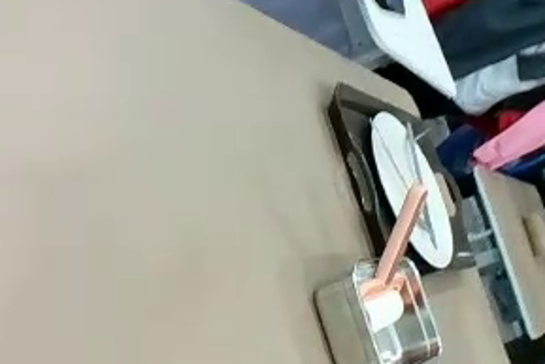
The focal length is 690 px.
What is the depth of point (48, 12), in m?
0.481
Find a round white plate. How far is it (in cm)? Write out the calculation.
Location: (434, 251)
Edges: (375, 117), (448, 262)
Size in pixels = √((448 - 375)² + (262 - 117)²) = 162 px
Actual size ≈ 25.5 cm
Depth = focal length · actual size / size in pixels = 690 · 25.5 / 162 = 108.6 cm
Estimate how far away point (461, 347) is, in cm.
103.2
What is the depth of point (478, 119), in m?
2.386
